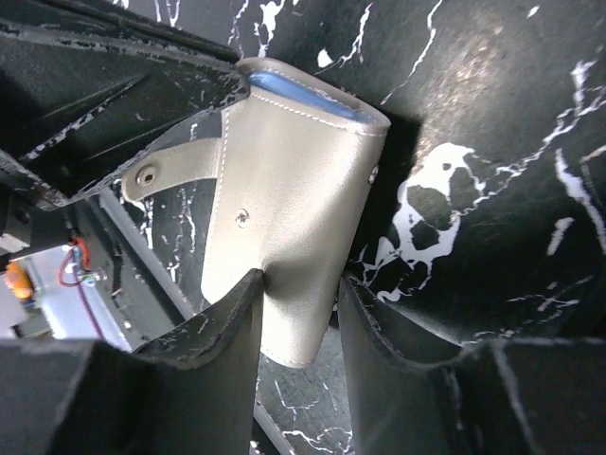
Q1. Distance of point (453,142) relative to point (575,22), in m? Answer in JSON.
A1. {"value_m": 0.04}

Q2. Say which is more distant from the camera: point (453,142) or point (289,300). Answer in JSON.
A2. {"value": "point (289,300)"}

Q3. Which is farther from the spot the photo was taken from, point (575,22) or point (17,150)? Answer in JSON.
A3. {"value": "point (17,150)"}

